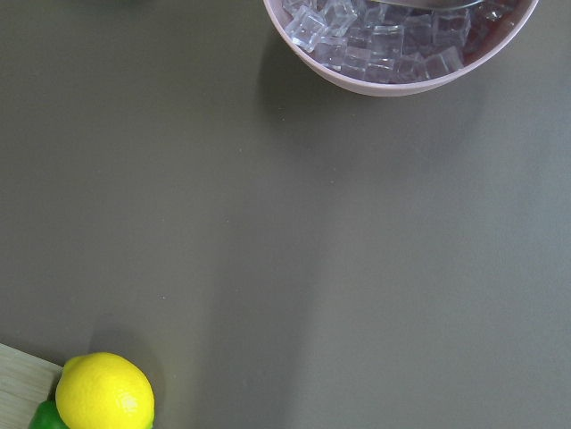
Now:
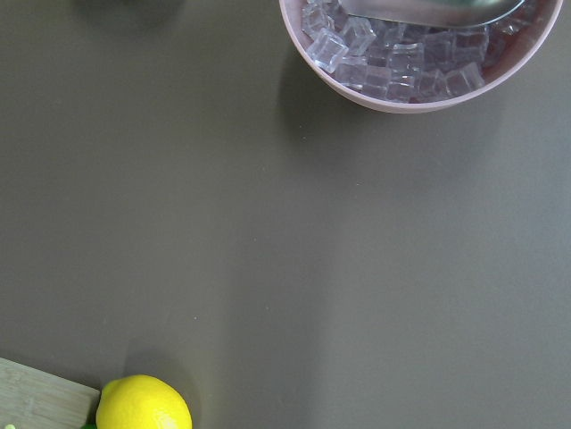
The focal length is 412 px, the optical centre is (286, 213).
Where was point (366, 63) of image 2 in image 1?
[346, 43]
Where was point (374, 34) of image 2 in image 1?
[355, 14]
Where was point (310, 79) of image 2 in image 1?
[292, 60]
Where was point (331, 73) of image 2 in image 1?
[310, 53]
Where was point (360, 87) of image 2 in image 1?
[339, 68]
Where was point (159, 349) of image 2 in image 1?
[125, 328]
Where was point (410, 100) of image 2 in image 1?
[389, 83]
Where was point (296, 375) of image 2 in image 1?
[263, 359]
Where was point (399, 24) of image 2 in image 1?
[380, 4]
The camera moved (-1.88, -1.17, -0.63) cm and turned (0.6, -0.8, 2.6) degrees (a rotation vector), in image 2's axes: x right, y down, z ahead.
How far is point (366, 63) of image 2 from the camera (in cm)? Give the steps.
In image 1: (346, 43)
Lens distortion: small
With the camera's turn undone = (346, 43) rotated by (-0.6, 0.8, -2.6) degrees = (344, 45)
Disparity in x = 344 − 366 = -22 px
Pixels from centre = 344 − 286 = 58 px
Depth = (focal length × move right − pixels from centre × move ahead) ÷ disparity = (412 × (-1.88) − 58 × (-0.63)) ÷ (-22) = (-774.56 − (-36.54)) ÷ (-22) = -738.02 ÷ (-22) = 33.5 cm
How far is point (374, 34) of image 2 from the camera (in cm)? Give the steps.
In image 1: (355, 14)
Lens distortion: small
With the camera's turn undone = (355, 14) rotated by (-0.6, 0.8, -2.6) degrees = (352, 16)
Disparity in x = 352 − 374 = -22 px
Pixels from centre = 352 − 286 = 66 px
Depth = (focal length × move right − pixels from centre × move ahead) ÷ disparity = (412 × (-1.88) − 66 × (-0.63)) ÷ (-22) = (-774.56 − (-41.58)) ÷ (-22) = -732.98 ÷ (-22) = 33.3 cm
